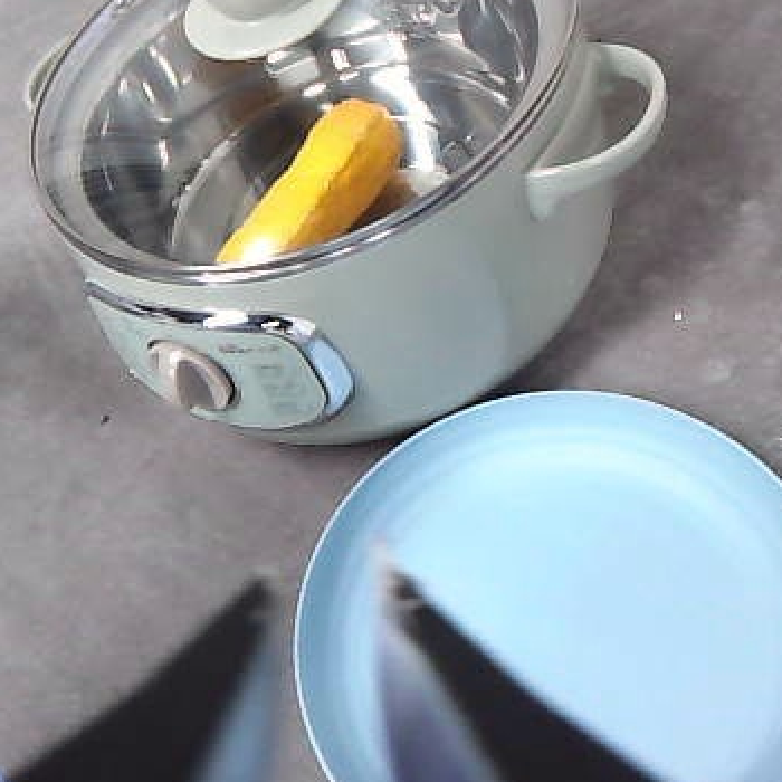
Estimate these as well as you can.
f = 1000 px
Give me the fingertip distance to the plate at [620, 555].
Approx. 28.8 cm

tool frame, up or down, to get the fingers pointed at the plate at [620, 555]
Down

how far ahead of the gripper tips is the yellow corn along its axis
Approx. 34.5 cm

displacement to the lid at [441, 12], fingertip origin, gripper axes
Right: 5.0 cm, up: 7.1 cm and forward: 37.6 cm

